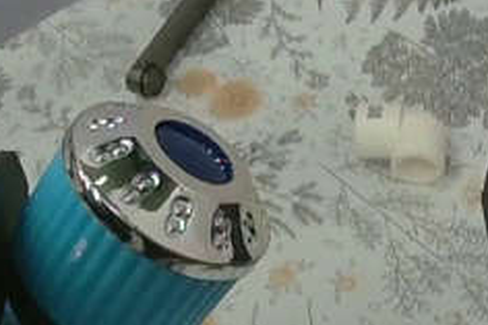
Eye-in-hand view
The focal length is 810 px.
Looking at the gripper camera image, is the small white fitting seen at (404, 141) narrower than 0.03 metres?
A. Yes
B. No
B.
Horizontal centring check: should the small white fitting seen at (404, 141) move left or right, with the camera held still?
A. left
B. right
A.
